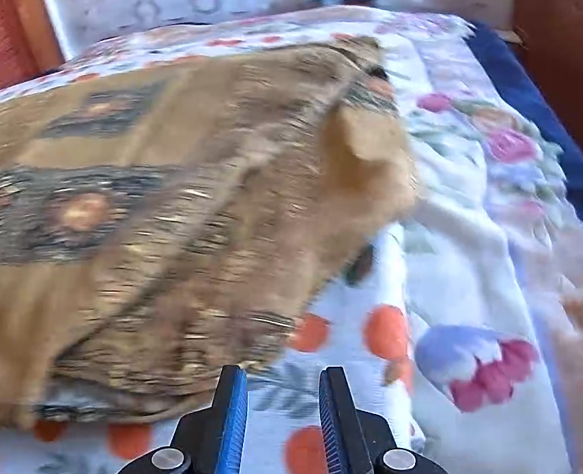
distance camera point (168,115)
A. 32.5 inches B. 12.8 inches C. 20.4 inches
B. 12.8 inches

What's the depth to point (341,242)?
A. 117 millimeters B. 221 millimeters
B. 221 millimeters

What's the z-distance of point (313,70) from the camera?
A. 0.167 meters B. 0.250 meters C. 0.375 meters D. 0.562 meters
C. 0.375 meters

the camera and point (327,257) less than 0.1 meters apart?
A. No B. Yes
A. No

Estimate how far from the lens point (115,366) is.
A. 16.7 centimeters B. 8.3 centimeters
A. 16.7 centimeters

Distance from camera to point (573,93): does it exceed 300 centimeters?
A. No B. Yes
A. No

